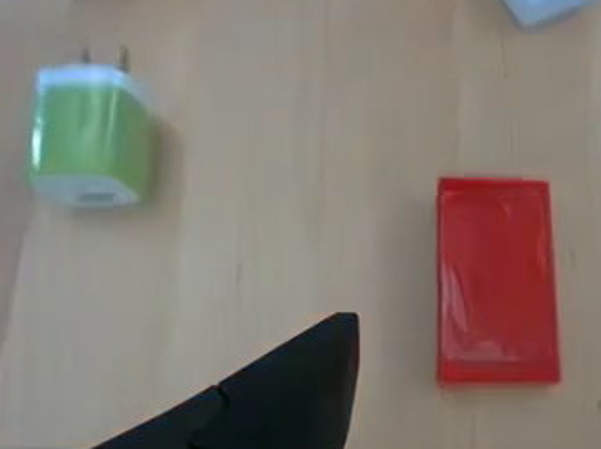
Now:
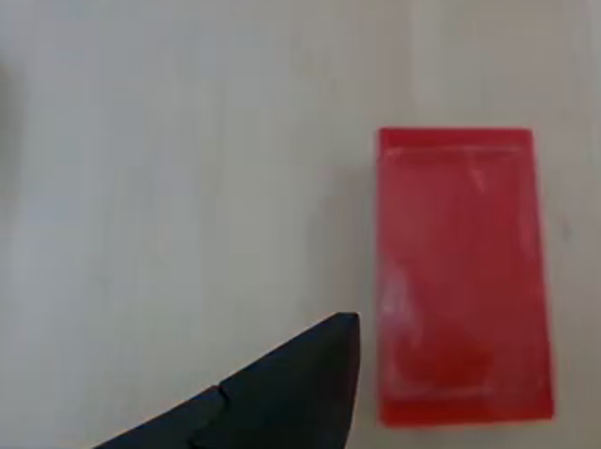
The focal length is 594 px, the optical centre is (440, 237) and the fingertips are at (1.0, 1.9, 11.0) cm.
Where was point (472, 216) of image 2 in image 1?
[504, 241]
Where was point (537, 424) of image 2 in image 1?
[548, 387]
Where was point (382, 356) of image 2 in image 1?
[440, 334]
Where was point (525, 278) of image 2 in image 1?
[541, 287]
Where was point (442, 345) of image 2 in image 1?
[482, 328]
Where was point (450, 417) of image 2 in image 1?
[485, 377]
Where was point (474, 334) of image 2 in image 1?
[503, 322]
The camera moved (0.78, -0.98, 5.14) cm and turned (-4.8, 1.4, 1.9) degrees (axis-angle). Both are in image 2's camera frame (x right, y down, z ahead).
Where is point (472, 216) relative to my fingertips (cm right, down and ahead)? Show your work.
Same point in image 1: (504, 241)
Lens distortion: small
Corrected for the turn = (504, 241) rotated by (4.8, -1.4, -1.9) degrees = (489, 189)
Disparity in y = 189 - 216 = -27 px
Pixels from centre = 189 - 237 = -48 px
Depth = (focal length * move down - pixels from centre * move ahead) / disparity = (594 * (-0.98) - (-48) * 5.14) / (-27) = (-582.12 - (-246.72)) / (-27) = -335.4 / (-27) = 12.4 cm
Right of the camera = (x - centre x) * depth / focal length = (472 - 440) * 12.4 / 594 = 0.7 cm
Down from the camera = (y - centre y) * depth / focal length = (216 - 237) * 12.4 / 594 = -0.4 cm
From the fingertips = (right, down, depth) - fingertips = (0.7, -0.4, 12.4) - (1.0, 1.9, 11.0) = (-0.3, -2.3, 1.4) cm
Would closing now pinch that exact spot? no
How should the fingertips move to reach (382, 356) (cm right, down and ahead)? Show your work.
Same point in image 1: (440, 334)
Lens distortion: small
Corrected for the turn = (440, 334) rotated by (4.8, -1.4, -1.9) degrees = (428, 284)
Disparity in y = 284 - 356 = -72 px
Pixels from centre = 284 - 237 = 47 px
Depth = (focal length * move down - pixels from centre * move ahead) / disparity = (594 * (-0.98) - 47 * 5.14) / (-72) = (-582.12 - 241.58) / (-72) = -823.7 / (-72) = 11.4 cm
Right of the camera = (x - centre x) * depth / focal length = (382 - 440) * 11.4 / 594 = -1.1 cm
Down from the camera = (y - centre y) * depth / focal length = (356 - 237) * 11.4 / 594 = 2.3 cm
From the fingertips = (right, down, depth) - fingertips = (-1.1, 2.3, 11.4) - (1.0, 1.9, 11.0) = (-2.1, 0.4, 0.4) cm
Would closing now pinch that exact spot? maybe
